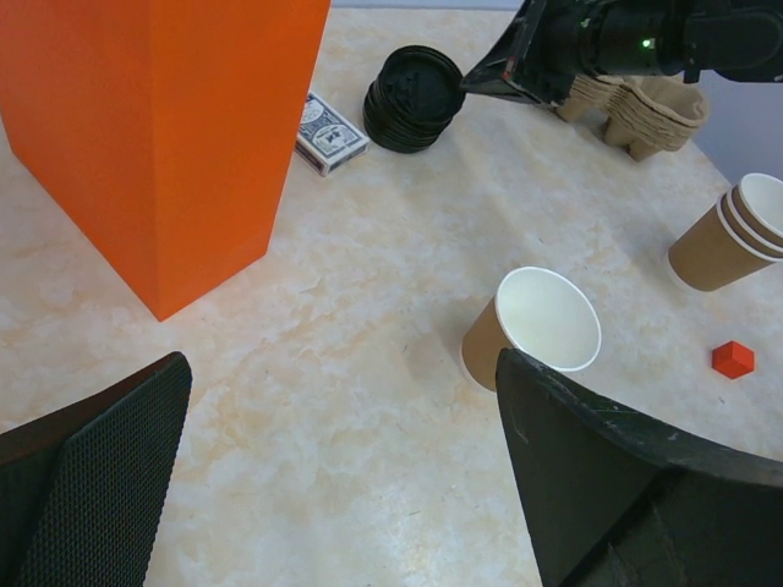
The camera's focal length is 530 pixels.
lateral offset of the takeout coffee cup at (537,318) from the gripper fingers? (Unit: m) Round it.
Right 0.16 meters

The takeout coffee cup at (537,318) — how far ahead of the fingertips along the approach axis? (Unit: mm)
188 millimeters

